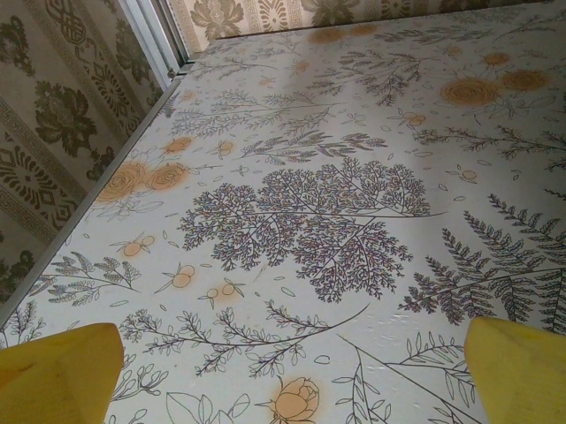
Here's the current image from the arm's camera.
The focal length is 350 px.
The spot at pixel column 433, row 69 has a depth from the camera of 29.3 centimetres.
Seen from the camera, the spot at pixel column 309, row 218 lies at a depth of 21.0 centimetres.
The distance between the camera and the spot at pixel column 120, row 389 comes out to 16.2 centimetres.
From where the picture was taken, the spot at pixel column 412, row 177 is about 21.5 centimetres away.
